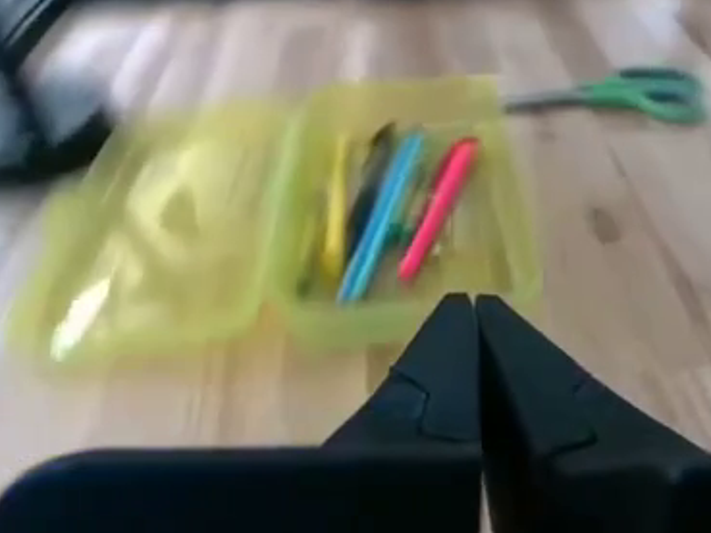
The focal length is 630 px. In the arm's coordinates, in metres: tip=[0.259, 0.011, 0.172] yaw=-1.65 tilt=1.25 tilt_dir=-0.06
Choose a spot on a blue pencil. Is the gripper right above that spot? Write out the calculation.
Blue pencil: pixel (357, 276)
Going straight down, the gripper lands: below the image
Error right in the image ≈ -0.059 m
Error up in the image ≈ 0.188 m
Image right, in the arm's axes = (cos(yaw), sin(yaw)) = (cos(-1.65), sin(-1.65)) = (-0.079, -0.997)
Image up, in the arm's axes = (-sin(yaw), cos(yaw)) = (0.997, -0.079)
Move = error right × image right + error up × image up = -0.059 × (-0.079, -0.997) + 0.188 × (0.997, -0.079) = (0.192, 0.044) m
Target = tip + move = (0.259, 0.011) + (0.192, 0.044) = (0.451, 0.055) m
Distance to move = √(0.192² + 0.044²) = 0.197 m
Lined up (within 0.02 m)? 0.197 ≥ 0.02, so no
